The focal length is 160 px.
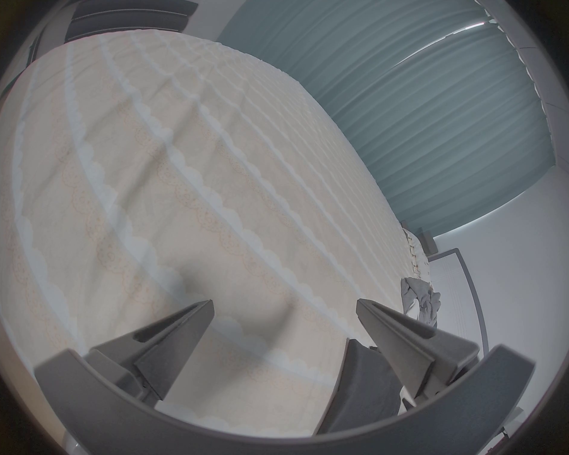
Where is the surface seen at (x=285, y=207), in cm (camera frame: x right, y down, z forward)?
(0.1, -2.7, 20.5)

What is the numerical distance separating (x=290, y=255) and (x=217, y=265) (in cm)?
8.6

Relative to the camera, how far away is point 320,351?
15.0 centimetres

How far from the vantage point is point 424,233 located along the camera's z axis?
137.3cm

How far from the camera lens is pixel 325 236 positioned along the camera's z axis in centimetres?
24.2

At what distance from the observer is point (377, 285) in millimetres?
326

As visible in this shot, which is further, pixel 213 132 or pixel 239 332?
pixel 213 132

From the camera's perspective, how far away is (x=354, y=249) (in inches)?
11.83

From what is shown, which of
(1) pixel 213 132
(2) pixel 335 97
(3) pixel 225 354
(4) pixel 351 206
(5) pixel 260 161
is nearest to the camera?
(3) pixel 225 354

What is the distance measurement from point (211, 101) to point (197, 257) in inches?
9.14

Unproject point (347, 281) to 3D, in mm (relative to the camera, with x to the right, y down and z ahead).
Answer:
(105, 90, 240)

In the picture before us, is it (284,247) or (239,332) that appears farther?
(284,247)

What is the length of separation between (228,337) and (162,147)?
0.593ft

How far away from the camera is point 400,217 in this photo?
1.430m

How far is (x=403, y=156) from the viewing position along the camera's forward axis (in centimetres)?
110.7

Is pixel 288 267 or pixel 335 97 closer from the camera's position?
pixel 288 267

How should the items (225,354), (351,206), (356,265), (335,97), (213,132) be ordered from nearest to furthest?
(225,354), (213,132), (356,265), (351,206), (335,97)

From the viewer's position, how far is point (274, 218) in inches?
7.25

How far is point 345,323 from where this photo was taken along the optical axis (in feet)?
0.647

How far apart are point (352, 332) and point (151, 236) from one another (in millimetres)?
276

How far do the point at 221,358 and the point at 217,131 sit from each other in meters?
0.242

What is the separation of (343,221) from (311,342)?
23.7 cm

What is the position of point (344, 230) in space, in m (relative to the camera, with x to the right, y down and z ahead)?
(0.120, 0.006, 0.300)
